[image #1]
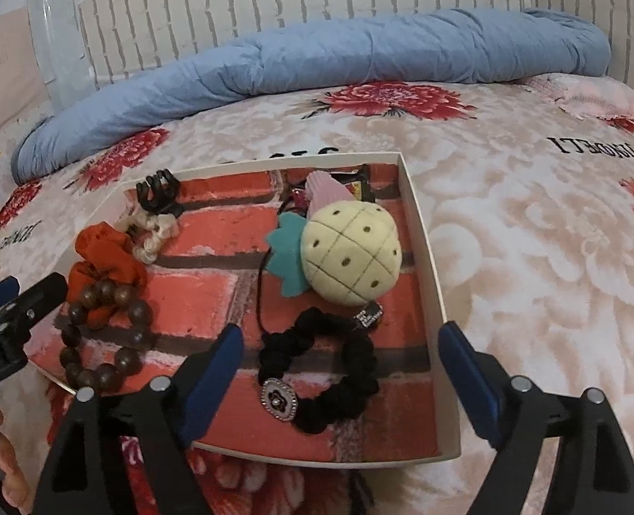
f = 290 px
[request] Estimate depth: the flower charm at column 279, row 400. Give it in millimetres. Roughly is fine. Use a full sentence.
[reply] The distance between the lens and the flower charm at column 279, row 400 is 130 millimeters.
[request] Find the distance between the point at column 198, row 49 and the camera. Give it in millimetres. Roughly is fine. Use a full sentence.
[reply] Seen from the camera, the point at column 198, row 49 lies at a depth of 791 millimeters.
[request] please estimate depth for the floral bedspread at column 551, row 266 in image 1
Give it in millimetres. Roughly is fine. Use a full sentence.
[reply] From the lens, the floral bedspread at column 551, row 266 in image 1 is about 161 millimeters away.
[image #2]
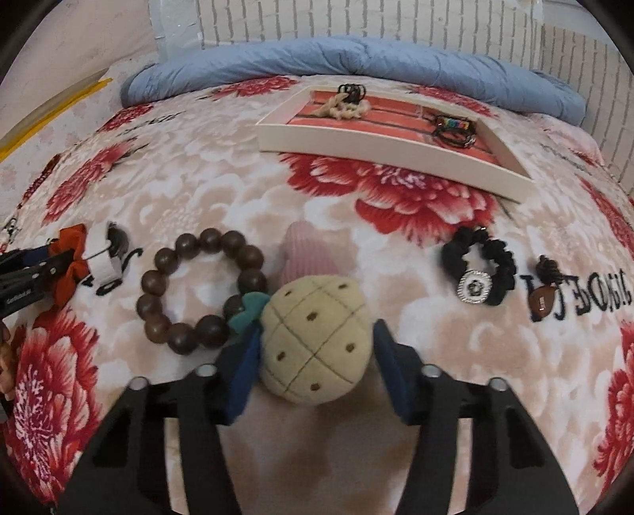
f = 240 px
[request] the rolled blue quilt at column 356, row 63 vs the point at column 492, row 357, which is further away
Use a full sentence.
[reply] Between the rolled blue quilt at column 356, row 63 and the point at column 492, row 357, the object deeper in the scene is the rolled blue quilt at column 356, row 63.
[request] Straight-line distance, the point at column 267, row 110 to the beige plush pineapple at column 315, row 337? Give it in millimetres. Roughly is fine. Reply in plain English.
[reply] Straight-line distance, the point at column 267, row 110 to the beige plush pineapple at column 315, row 337: 417 millimeters.
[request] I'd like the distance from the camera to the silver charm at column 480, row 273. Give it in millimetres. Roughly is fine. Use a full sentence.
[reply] The silver charm at column 480, row 273 is at a depth of 135 millimeters.
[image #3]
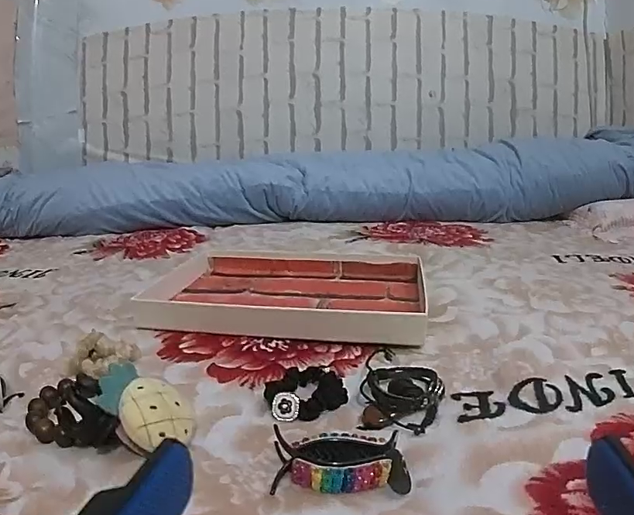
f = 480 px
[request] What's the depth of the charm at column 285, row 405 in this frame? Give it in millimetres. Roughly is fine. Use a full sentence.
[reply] The charm at column 285, row 405 appears at a camera distance of 353 millimeters.
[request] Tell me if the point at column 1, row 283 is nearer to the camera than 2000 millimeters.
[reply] Yep.
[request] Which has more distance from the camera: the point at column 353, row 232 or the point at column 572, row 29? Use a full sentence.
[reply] Of the point at column 572, row 29 and the point at column 353, row 232, the camera is farther from the point at column 572, row 29.
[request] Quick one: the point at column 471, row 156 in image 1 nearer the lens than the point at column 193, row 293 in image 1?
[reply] Nope.
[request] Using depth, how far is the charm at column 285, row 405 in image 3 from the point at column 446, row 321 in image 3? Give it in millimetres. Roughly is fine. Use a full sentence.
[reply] From the charm at column 285, row 405 in image 3 to the point at column 446, row 321 in image 3 it is 245 millimeters.
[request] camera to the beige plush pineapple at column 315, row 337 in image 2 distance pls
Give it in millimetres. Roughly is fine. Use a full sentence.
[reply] The camera sees the beige plush pineapple at column 315, row 337 in image 2 at a depth of 91 millimeters.
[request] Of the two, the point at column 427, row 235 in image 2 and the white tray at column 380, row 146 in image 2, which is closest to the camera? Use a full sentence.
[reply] Checking the point at column 427, row 235 in image 2 against the white tray at column 380, row 146 in image 2, the one with less depth is the point at column 427, row 235 in image 2.
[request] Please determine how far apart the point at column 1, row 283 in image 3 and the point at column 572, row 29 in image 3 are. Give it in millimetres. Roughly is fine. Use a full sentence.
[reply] The straight-line distance between the point at column 1, row 283 in image 3 and the point at column 572, row 29 in image 3 is 1791 millimeters.
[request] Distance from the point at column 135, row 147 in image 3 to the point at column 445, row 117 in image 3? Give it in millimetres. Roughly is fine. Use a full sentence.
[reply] Taking depth into account, the point at column 445, row 117 in image 3 and the point at column 135, row 147 in image 3 are 1031 millimeters apart.
